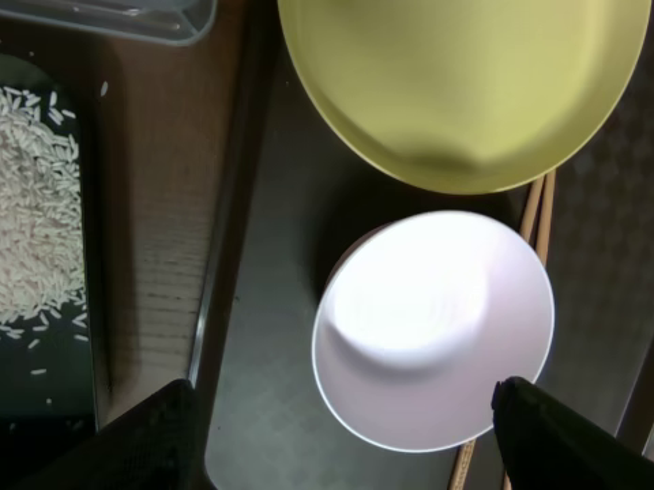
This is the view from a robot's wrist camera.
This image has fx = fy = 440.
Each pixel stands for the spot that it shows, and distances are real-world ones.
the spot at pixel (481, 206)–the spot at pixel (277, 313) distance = 0.128 m
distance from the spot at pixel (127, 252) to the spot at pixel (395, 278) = 0.138 m
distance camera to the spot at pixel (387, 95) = 0.220 m
